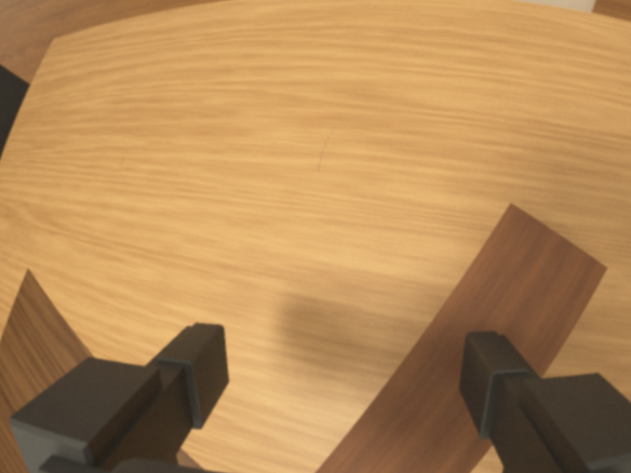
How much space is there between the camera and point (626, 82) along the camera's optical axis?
15.6 cm

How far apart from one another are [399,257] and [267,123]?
0.098 m

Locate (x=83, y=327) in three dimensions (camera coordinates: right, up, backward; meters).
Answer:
(-0.140, -0.054, -0.218)

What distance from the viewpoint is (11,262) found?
25.7 centimetres

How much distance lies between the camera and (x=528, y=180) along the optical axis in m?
0.162

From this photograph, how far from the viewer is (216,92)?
22.6cm

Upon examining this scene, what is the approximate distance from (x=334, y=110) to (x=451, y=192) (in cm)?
7.2

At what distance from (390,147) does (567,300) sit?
0.104 metres

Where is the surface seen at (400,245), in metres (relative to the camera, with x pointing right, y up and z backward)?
(0.036, -0.004, -0.174)

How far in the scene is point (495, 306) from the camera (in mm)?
129

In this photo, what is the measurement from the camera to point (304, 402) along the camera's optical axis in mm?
170

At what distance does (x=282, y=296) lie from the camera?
7.26 inches

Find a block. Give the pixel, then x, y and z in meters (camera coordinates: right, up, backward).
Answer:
(424,393), at (0.036, -0.054, -0.130)

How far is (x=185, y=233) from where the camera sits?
208 mm

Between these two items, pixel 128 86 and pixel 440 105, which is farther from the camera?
pixel 128 86

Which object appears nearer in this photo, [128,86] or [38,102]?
[128,86]

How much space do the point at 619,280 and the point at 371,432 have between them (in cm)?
12.1
